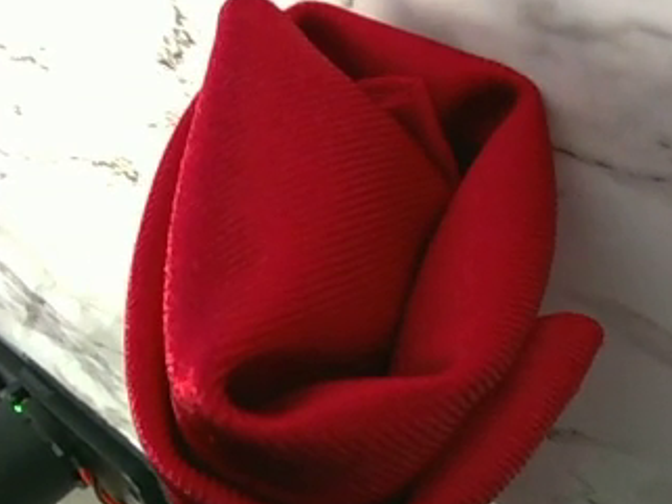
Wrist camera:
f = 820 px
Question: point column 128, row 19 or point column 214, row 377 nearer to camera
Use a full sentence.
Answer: Looking at point column 128, row 19 and point column 214, row 377, what sits nearer the lens is point column 214, row 377.

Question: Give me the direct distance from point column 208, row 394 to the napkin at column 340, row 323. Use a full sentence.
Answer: Going straight from point column 208, row 394 to the napkin at column 340, row 323 covers 1.3 centimetres.

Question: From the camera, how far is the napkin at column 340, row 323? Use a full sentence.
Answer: In this image, the depth of the napkin at column 340, row 323 is roughly 7.2 centimetres.

